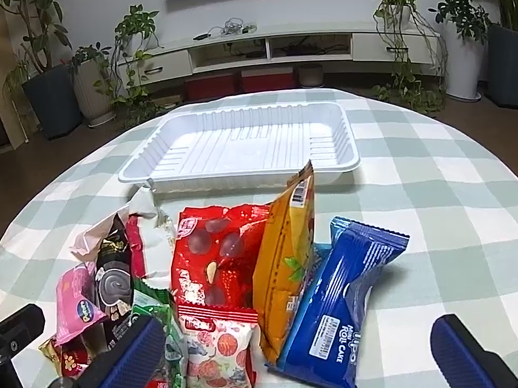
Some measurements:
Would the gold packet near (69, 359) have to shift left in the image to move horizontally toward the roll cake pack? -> no
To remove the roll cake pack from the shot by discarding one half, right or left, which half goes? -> right
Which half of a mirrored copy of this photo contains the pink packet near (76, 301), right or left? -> right
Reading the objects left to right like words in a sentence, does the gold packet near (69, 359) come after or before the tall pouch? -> before
